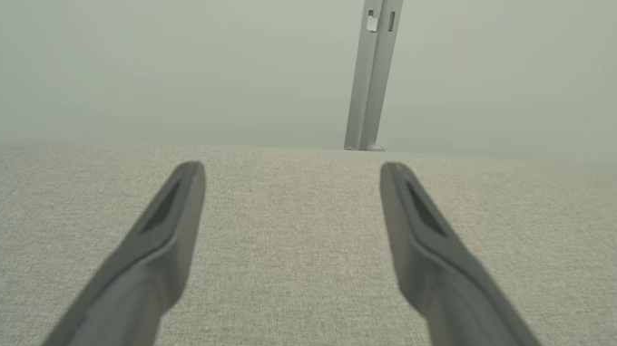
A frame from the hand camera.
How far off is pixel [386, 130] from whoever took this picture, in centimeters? 89.9 cm or so.
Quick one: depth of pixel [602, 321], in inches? Somewhere near 12.6 in.
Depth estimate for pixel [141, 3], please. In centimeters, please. Pixel [141, 3] sits about 71.9 cm away.
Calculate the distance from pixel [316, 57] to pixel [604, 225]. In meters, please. Close to 0.521 m.
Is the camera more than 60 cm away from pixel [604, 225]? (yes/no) no
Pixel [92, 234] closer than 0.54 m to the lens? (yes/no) yes
